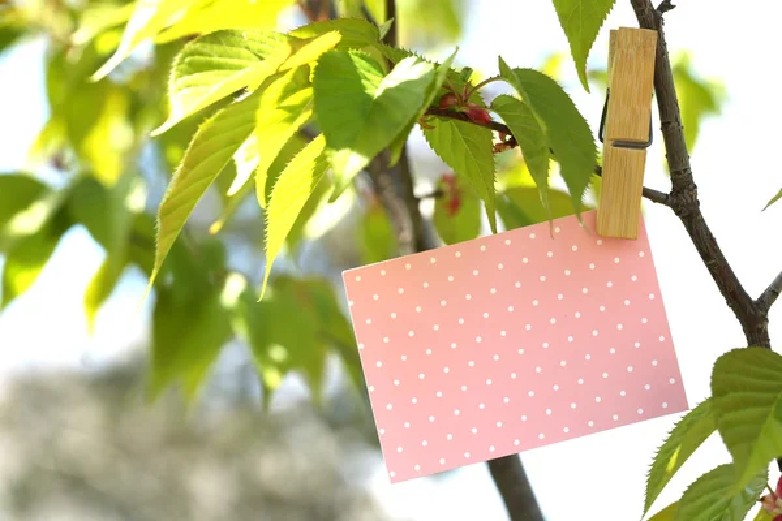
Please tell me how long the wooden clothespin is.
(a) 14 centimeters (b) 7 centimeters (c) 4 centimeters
b
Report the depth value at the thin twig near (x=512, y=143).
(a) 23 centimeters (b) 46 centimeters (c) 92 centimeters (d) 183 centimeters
b
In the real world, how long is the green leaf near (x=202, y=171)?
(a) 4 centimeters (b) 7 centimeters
b
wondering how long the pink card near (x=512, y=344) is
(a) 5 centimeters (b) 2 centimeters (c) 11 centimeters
c
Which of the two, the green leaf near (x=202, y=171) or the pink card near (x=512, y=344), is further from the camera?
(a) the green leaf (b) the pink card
b
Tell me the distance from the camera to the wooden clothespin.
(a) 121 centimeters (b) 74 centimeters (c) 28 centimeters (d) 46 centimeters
d
